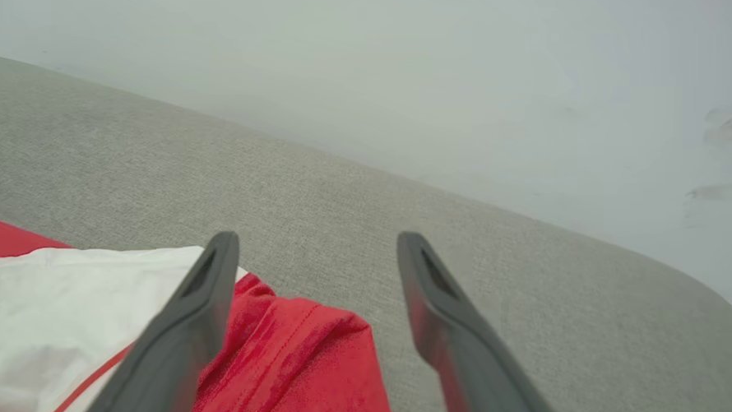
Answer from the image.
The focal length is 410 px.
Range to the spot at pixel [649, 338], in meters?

0.336

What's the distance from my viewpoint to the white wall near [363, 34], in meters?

0.573

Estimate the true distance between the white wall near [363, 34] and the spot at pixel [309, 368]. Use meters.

0.488

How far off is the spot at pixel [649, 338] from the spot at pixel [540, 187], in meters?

0.318

